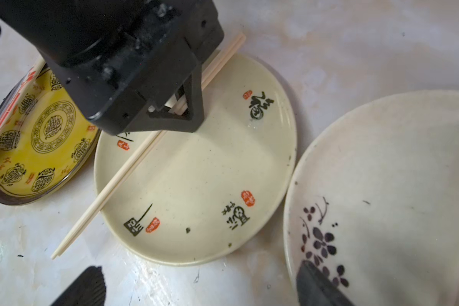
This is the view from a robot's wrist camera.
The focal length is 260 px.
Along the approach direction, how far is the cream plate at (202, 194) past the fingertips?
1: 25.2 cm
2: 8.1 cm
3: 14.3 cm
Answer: 2: 8.1 cm
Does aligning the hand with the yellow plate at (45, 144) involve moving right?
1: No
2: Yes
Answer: 1: No
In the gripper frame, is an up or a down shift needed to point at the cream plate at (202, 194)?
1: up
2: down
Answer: 2: down
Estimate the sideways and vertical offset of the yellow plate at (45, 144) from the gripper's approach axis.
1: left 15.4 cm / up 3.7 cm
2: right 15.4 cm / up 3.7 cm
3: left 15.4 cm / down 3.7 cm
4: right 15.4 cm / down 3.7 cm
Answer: 3: left 15.4 cm / down 3.7 cm
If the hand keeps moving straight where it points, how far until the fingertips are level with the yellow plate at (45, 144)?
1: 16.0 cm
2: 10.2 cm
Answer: 1: 16.0 cm
